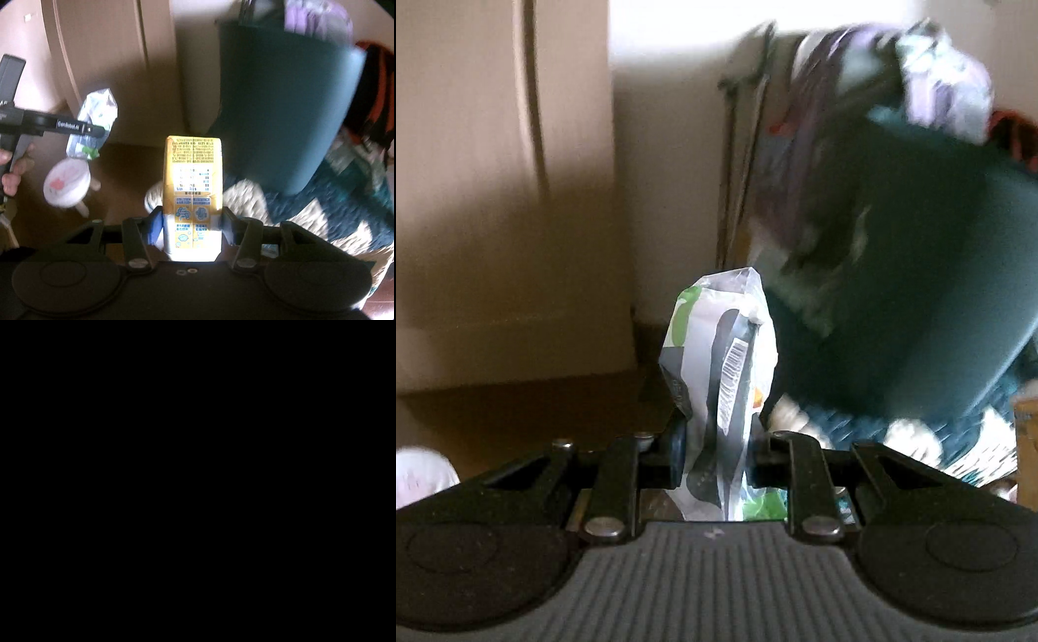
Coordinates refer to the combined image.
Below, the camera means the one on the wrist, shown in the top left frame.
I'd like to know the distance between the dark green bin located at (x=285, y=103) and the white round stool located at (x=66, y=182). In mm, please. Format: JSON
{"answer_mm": 844}
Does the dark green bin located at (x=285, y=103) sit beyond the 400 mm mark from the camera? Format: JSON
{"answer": false}
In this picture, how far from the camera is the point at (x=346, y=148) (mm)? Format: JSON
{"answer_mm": 435}
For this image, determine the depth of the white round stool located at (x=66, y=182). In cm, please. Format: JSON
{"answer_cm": 67.4}
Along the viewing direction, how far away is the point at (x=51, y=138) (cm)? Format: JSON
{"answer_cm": 124.0}
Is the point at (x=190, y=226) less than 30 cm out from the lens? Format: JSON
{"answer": true}
